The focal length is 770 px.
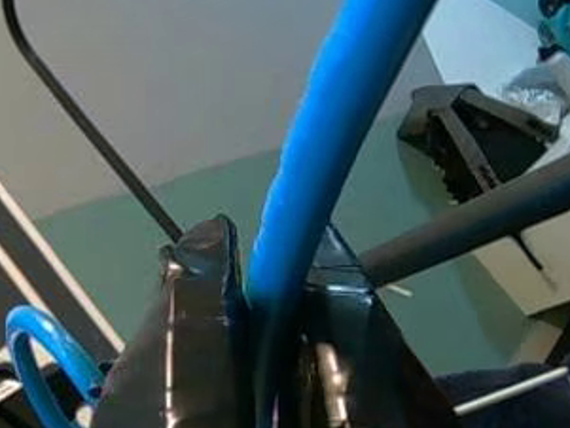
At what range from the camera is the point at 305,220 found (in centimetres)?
7.5

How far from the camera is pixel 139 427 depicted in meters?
0.066

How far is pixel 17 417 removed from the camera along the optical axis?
0.208m

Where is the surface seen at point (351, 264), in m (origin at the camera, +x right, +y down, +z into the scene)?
(0.007, 0.005, 0.085)

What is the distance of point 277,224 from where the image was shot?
0.251ft

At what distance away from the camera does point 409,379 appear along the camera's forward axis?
75mm

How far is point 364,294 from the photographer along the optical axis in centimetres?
8.0

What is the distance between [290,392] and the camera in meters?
0.081

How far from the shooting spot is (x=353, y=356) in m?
0.074

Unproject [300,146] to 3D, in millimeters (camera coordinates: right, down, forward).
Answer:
(1, -6, 71)

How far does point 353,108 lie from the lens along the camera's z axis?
7.0 cm
